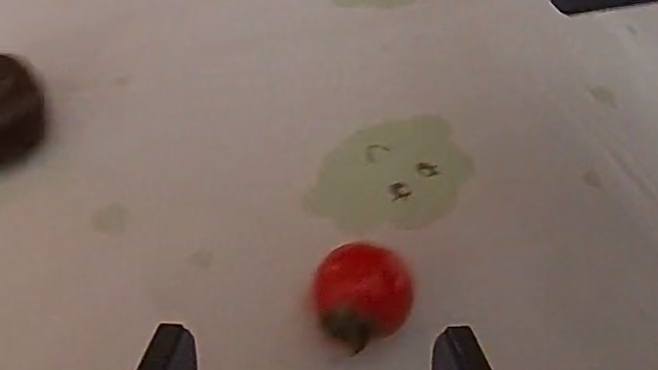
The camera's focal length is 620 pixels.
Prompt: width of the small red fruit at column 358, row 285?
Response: Approximately 2.8 centimetres.

